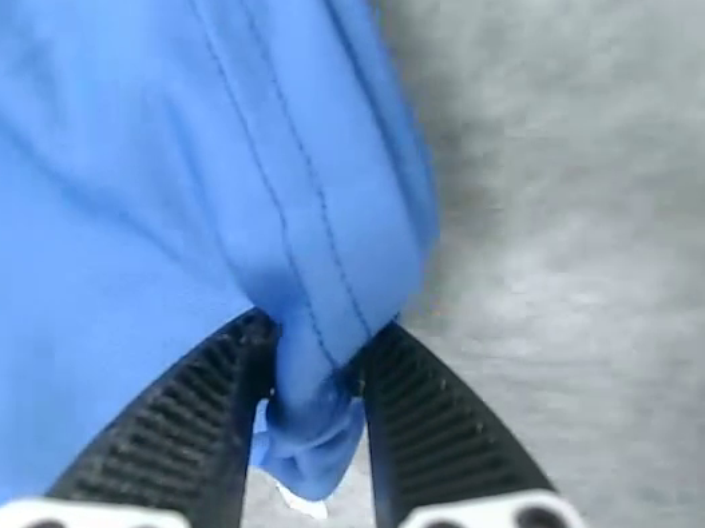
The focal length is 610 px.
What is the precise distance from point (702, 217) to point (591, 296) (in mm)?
31

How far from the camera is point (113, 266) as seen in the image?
6.17 inches

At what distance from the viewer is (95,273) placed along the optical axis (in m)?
0.16

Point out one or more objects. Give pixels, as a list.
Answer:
- blue shirt (102,131)

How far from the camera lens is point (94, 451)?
8.8 centimetres

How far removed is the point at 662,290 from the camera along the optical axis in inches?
6.07

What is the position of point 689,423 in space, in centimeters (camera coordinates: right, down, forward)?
(9.2, 4.4, 17.0)

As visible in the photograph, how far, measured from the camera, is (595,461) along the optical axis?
17.7 centimetres

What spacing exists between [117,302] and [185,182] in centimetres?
4.1

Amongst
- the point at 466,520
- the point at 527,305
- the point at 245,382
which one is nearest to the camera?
the point at 466,520

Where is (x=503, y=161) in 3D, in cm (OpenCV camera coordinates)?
(3.6, -2.4, 14.4)

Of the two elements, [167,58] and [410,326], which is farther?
[410,326]

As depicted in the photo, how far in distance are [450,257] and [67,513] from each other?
104mm

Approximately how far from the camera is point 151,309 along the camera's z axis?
15.9cm

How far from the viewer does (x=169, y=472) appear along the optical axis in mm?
87

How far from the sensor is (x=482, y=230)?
15.1cm

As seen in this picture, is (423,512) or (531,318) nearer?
(423,512)

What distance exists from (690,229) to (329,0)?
0.10m
